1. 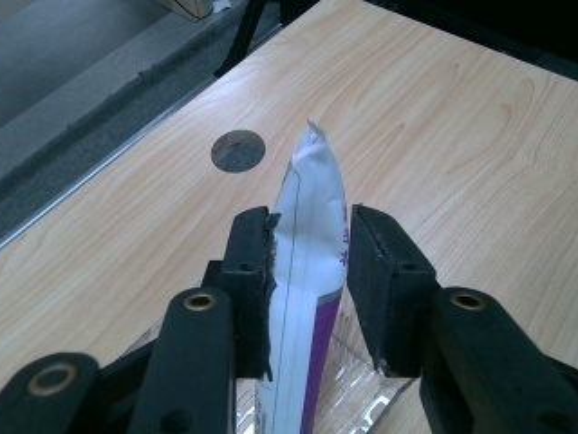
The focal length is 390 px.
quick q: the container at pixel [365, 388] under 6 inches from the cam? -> No
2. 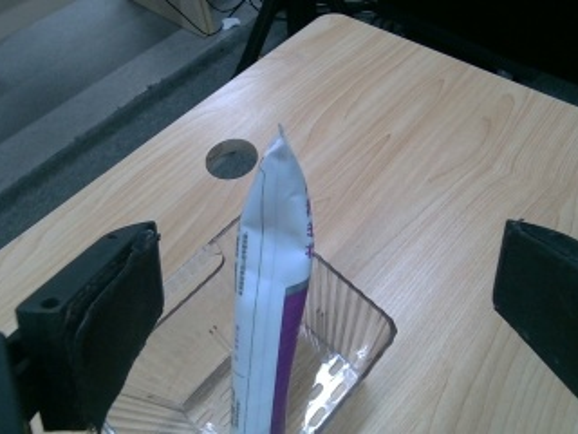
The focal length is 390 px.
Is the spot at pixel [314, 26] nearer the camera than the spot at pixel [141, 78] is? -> Yes
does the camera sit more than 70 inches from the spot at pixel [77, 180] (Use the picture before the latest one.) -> No
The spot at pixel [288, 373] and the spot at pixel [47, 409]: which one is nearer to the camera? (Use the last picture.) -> spot at pixel [47, 409]
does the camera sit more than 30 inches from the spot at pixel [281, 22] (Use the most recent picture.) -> Yes
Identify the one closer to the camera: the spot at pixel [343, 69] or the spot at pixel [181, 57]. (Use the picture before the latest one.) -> spot at pixel [343, 69]
